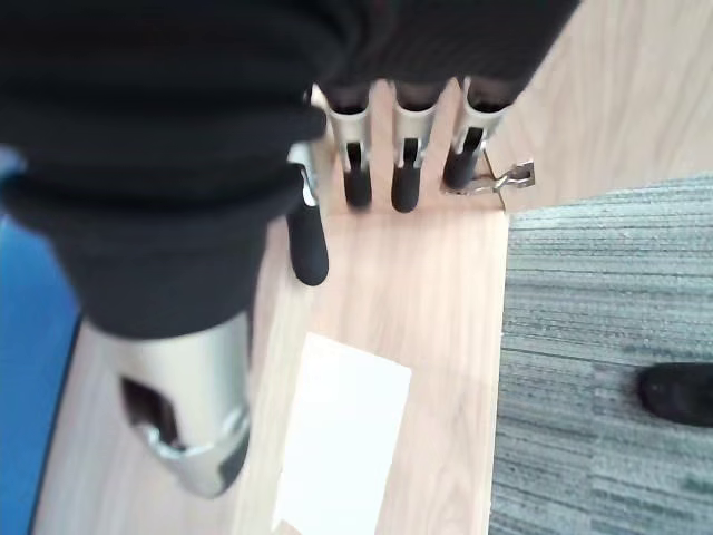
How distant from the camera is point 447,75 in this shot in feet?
0.251

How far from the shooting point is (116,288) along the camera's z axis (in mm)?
57

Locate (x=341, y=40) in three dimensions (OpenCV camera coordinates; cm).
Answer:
(0.0, -3.9, 5.6)

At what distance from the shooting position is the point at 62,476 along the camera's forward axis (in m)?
0.131

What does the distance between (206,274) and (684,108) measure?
21.6cm

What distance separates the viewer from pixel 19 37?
0.131ft

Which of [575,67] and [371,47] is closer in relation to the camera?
[371,47]

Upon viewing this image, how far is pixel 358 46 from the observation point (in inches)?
2.46

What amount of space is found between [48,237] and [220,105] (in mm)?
32

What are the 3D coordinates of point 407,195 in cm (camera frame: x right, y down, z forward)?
(3.2, -4.3, 16.7)

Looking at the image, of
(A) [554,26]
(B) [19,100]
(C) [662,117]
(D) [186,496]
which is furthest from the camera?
(C) [662,117]

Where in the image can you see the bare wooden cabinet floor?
(436,289)

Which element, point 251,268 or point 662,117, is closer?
point 251,268

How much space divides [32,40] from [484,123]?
121 mm

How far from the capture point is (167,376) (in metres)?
0.067

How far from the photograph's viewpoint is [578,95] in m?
0.159

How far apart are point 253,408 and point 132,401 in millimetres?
42

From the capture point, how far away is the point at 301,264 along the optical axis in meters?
0.120
